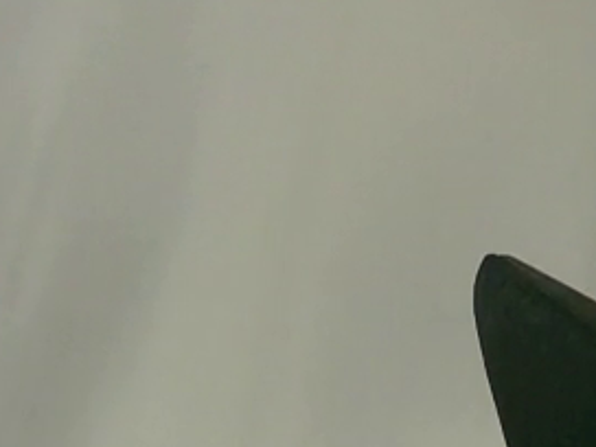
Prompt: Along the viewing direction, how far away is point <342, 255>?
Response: Maybe 530 mm.

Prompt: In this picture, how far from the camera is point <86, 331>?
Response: The depth is 633 mm.

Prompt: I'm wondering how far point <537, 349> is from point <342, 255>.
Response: That's roughly 408 mm.

